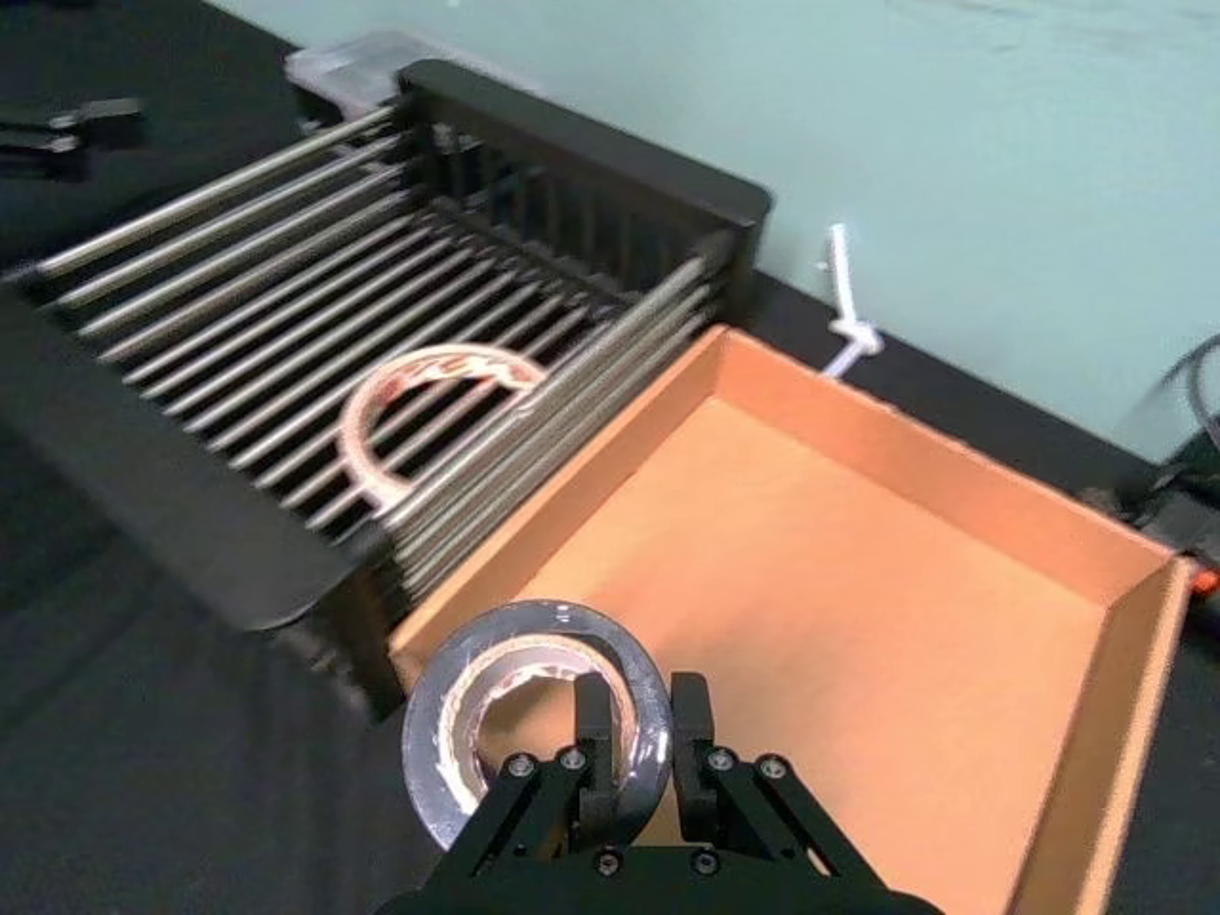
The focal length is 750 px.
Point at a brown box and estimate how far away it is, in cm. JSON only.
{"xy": [908, 620], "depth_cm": 28.8}
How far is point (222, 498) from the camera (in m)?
0.205
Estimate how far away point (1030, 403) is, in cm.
37.2
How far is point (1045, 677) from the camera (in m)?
0.275
